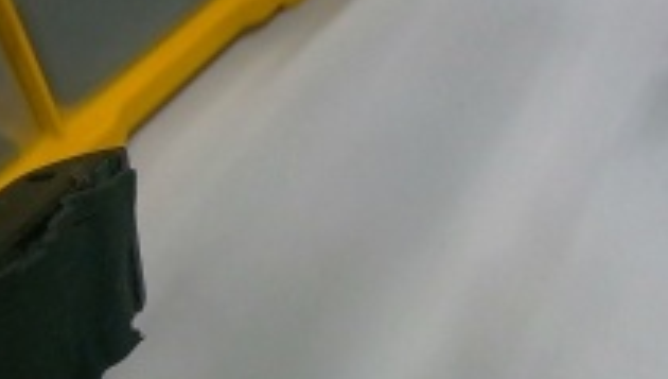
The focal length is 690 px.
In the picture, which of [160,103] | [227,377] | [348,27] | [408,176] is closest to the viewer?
[227,377]

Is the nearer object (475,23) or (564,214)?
(564,214)

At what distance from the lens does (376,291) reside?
0.24 meters

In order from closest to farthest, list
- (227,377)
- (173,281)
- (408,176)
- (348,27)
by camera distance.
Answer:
(227,377) → (173,281) → (408,176) → (348,27)

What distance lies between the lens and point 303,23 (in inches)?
13.10

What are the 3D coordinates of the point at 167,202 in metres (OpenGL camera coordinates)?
(-0.061, -0.004, -0.267)

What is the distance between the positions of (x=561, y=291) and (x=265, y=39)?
175 mm

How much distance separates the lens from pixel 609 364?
0.742ft

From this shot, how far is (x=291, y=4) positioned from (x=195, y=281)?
0.15m

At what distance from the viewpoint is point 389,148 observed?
11.22 inches

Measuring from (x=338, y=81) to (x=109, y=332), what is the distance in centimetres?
23.5

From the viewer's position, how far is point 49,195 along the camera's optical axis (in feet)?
0.26

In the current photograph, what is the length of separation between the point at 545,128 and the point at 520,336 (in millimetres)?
101

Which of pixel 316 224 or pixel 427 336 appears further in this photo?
pixel 316 224

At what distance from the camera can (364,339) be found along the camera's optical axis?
23.3 cm

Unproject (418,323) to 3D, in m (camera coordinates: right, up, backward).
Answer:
(0.029, -0.045, -0.237)

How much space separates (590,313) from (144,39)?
0.646ft

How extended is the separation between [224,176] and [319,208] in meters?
0.04

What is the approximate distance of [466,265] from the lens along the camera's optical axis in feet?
0.82

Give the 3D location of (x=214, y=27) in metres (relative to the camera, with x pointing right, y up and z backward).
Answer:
(-0.050, 0.069, -0.298)

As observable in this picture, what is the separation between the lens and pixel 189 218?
0.26 meters

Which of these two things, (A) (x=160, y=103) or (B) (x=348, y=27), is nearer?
(A) (x=160, y=103)

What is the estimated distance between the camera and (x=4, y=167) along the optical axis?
0.24m
